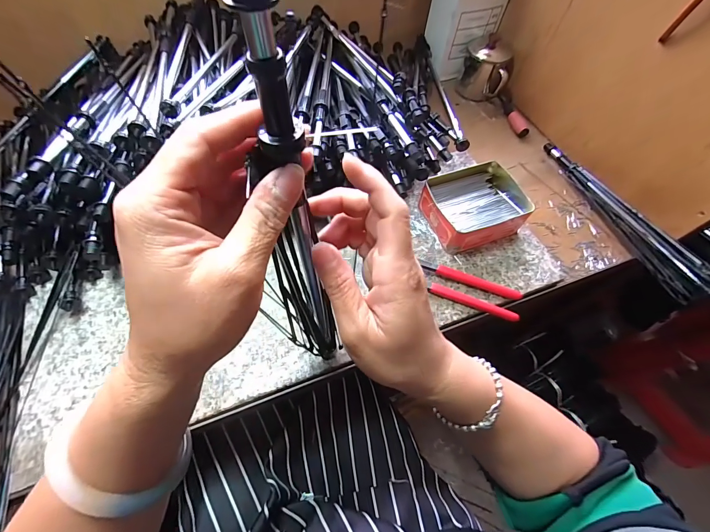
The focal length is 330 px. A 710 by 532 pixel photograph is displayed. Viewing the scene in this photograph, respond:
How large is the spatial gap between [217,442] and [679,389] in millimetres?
1531

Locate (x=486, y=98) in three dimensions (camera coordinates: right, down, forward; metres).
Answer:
(0.259, -0.329, 0.644)

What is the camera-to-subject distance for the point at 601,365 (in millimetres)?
1279

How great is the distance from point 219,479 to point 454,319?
0.366m

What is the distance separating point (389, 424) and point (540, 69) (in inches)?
25.10

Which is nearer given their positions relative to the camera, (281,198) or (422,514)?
(281,198)

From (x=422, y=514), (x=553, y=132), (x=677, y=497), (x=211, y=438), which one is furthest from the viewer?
(x=677, y=497)

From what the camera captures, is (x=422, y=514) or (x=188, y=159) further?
(x=422, y=514)

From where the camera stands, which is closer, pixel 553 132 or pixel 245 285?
pixel 245 285

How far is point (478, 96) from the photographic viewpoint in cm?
64.4

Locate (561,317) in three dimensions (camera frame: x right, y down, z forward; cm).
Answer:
(59.4, 14.8, 93.9)

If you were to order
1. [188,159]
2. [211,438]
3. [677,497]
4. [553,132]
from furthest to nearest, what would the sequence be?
[677,497] → [553,132] → [211,438] → [188,159]

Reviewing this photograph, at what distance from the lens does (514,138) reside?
0.595m

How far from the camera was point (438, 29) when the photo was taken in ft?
1.986

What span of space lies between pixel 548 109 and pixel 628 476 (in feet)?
1.851

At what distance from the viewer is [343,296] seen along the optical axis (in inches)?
7.31

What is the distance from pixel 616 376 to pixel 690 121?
1.216 m

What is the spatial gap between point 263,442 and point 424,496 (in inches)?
9.02

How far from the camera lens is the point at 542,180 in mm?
542

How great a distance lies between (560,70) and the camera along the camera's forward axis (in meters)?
0.537

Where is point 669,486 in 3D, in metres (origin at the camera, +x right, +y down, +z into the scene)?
(1.238, 0.871, 1.289)

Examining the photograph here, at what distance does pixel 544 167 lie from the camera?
0.556 m

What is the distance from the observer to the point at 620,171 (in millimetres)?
515
